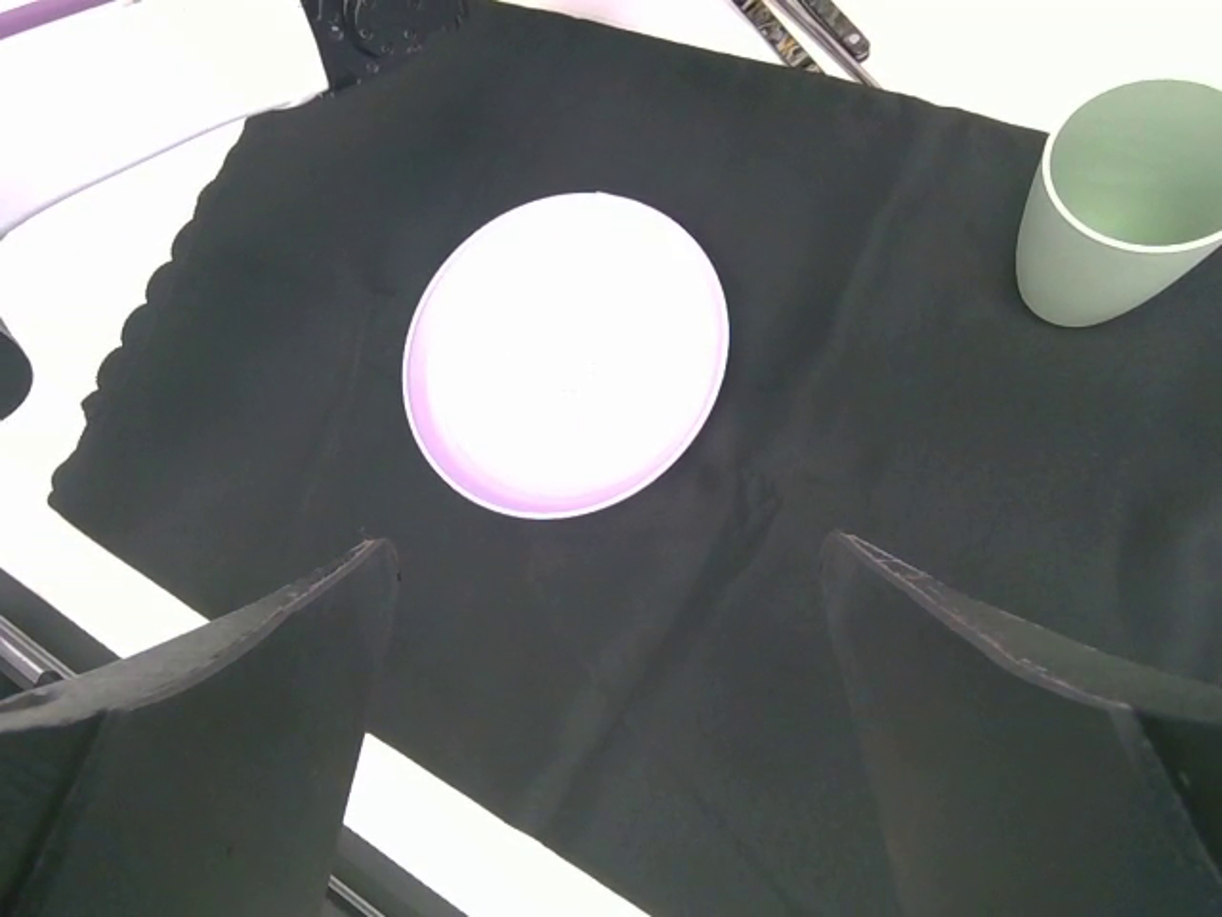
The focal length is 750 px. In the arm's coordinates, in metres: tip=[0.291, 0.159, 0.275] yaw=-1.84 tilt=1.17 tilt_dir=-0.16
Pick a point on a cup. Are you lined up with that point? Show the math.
Cup: pixel (1121, 218)
Going straight down, the gripper lands at: (743, 629)
Offset right in the image: about 0.198 m
Offset up in the image: about 0.192 m
Image right, in the arm's axes = (cos(yaw), sin(yaw)) = (cos(-1.84), sin(-1.84)) = (-0.266, -0.964)
Image up, in the arm's axes = (-sin(yaw), cos(yaw)) = (0.964, -0.266)
Move = offset right * image right + offset up * image up = 0.198 * (-0.266, -0.964) + 0.192 * (0.964, -0.266) = (0.132, -0.242) m
Target = tip + move = (0.291, 0.159) + (0.132, -0.242) = (0.423, -0.083) m
Distance to move = sqrt(0.132^2 + (-0.242)^2) = 0.276 m
Lined up (within 0.02 m)? 0.276 >= 0.02, so no
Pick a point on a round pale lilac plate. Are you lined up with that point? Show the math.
Round pale lilac plate: pixel (566, 352)
Going straight down, the gripper lands at: (743, 629)
Offset right in the image: about -0.097 m
Offset up in the image: about 0.166 m
Image right, in the arm's axes = (cos(yaw), sin(yaw)) = (cos(-1.84), sin(-1.84)) = (-0.266, -0.964)
Image up, in the arm's axes = (-sin(yaw), cos(yaw)) = (0.964, -0.266)
Move = offset right * image right + offset up * image up = -0.097 * (-0.266, -0.964) + 0.166 * (0.964, -0.266) = (0.186, 0.049) m
Target = tip + move = (0.291, 0.159) + (0.186, 0.049) = (0.477, 0.208) m
Distance to move = sqrt(0.186^2 + 0.049^2) = 0.192 m
Lined up (within 0.02 m)? 0.192 >= 0.02, so no
